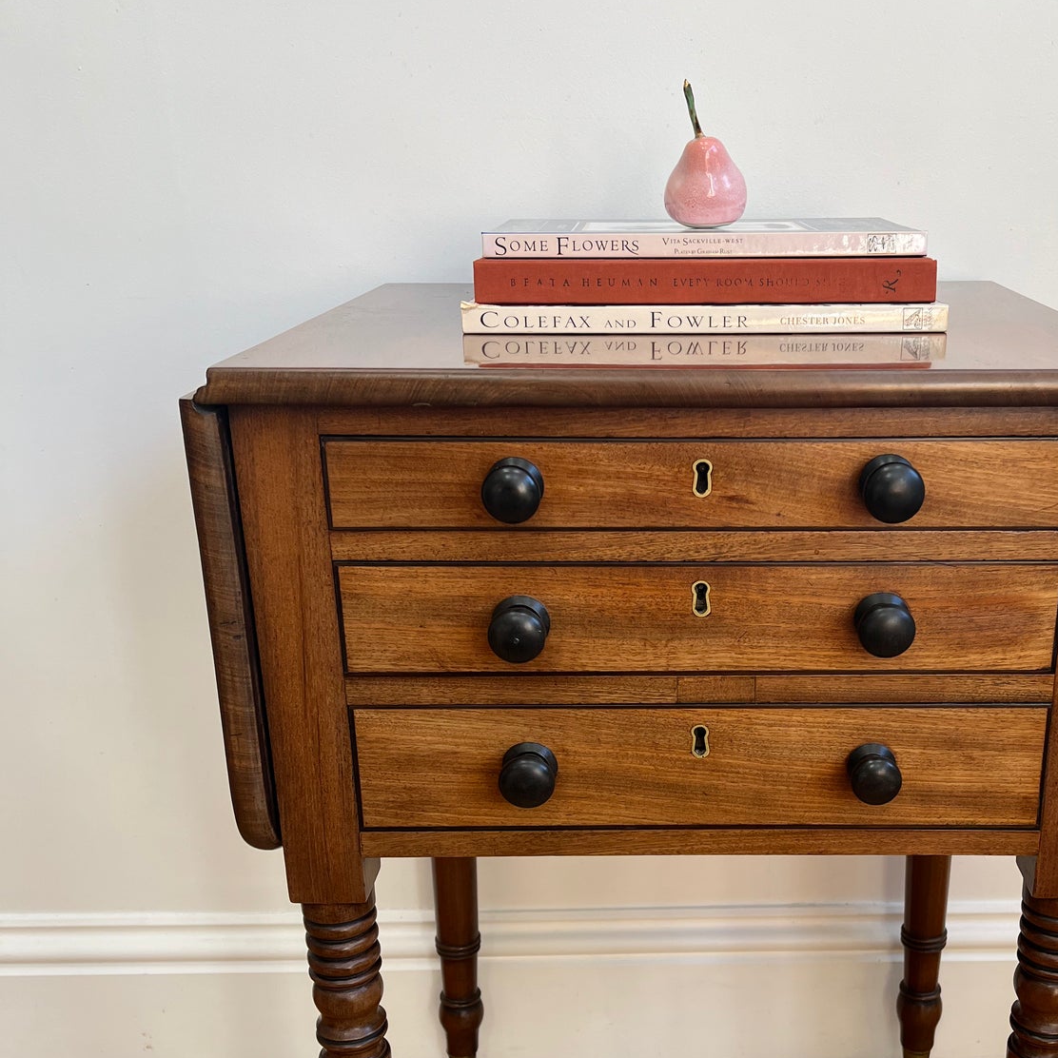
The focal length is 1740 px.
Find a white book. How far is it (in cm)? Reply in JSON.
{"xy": [708, 317], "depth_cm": 94.9}
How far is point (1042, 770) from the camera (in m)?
0.956
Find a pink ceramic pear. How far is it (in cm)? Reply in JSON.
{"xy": [704, 181], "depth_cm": 102.7}
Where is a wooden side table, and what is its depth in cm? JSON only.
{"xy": [695, 669], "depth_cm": 94.1}
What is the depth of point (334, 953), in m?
0.986
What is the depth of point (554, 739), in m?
0.952
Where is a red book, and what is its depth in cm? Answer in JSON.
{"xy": [700, 280], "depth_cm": 95.0}
